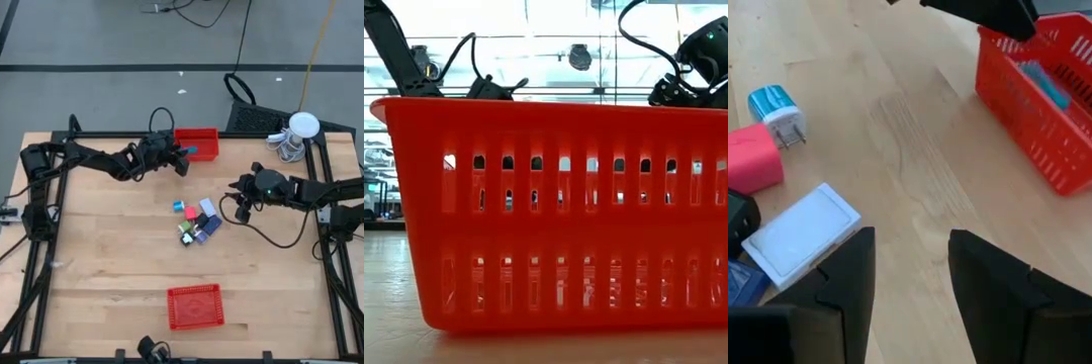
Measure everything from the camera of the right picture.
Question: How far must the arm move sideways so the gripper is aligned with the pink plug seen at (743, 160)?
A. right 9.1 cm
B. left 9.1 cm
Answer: B

